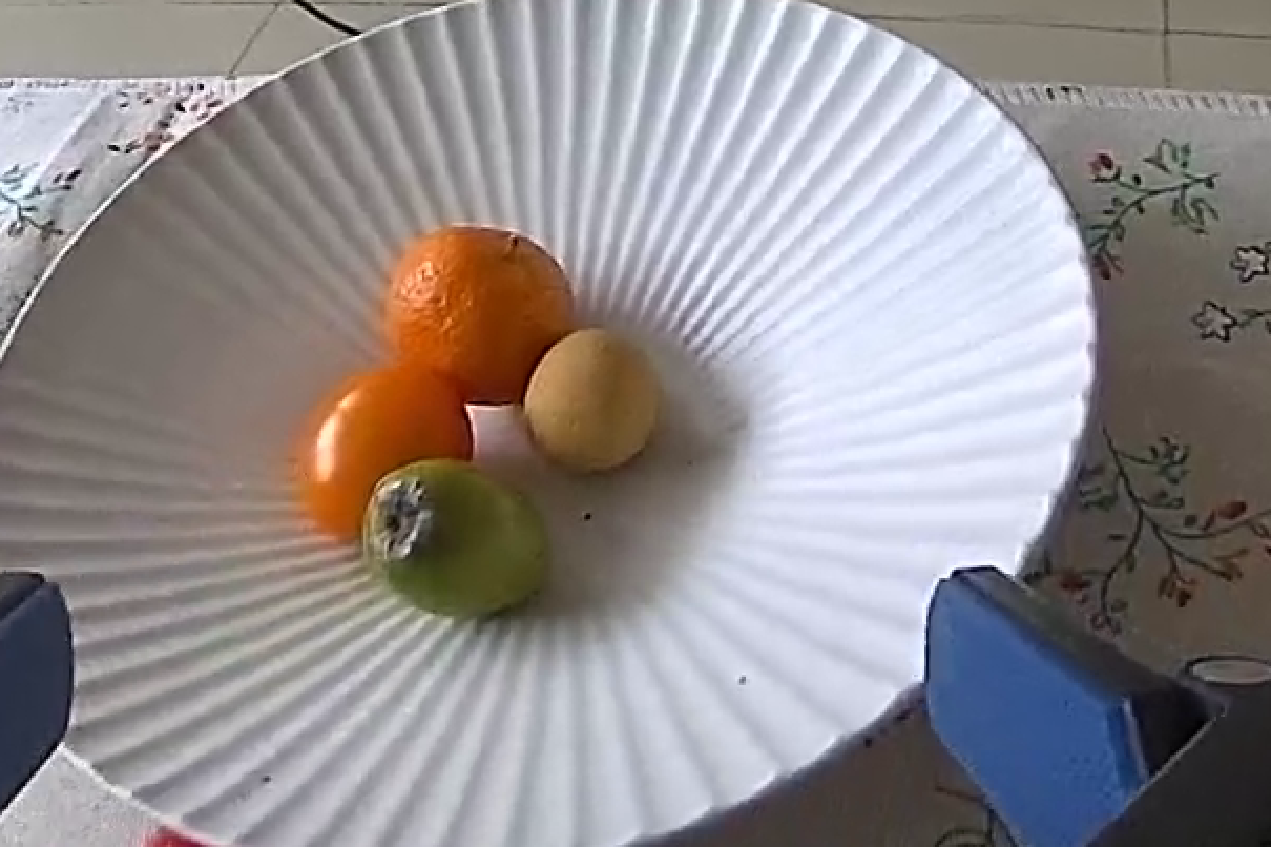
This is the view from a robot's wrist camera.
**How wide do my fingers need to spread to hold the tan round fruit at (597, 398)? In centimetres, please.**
2.5 cm.

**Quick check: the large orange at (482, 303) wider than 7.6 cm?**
No.

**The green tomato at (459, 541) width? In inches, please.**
1.2 in.

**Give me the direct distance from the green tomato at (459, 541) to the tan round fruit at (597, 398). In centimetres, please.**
4.1 cm.

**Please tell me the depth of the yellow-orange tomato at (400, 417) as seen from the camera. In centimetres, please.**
28.6 cm.

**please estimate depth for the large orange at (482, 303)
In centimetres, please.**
29.5 cm.

